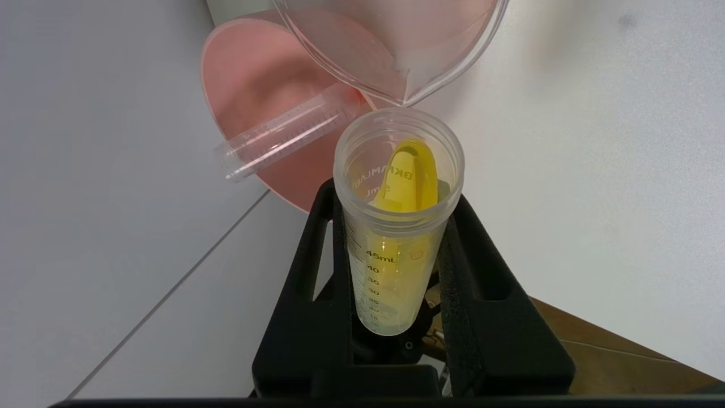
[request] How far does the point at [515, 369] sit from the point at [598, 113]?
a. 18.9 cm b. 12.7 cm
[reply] a
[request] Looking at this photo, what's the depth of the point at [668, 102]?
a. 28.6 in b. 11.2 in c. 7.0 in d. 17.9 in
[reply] c
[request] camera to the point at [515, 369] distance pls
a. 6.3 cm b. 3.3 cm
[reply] a
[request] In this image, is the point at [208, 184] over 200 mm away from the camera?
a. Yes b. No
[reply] a
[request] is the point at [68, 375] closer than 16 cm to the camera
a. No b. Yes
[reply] a
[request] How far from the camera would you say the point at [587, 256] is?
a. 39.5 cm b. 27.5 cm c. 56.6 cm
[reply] b
